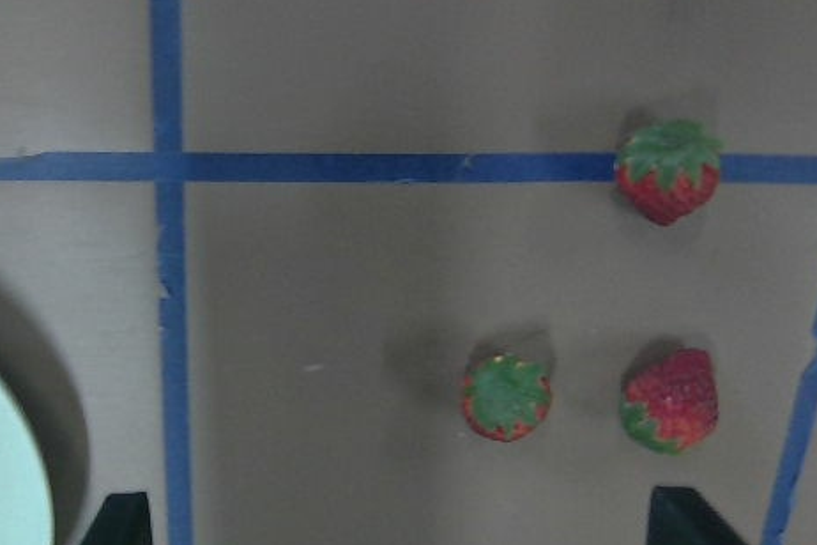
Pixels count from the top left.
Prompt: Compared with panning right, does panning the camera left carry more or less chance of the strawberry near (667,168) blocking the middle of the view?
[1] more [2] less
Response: 2

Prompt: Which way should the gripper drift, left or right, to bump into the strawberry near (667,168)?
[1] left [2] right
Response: 2

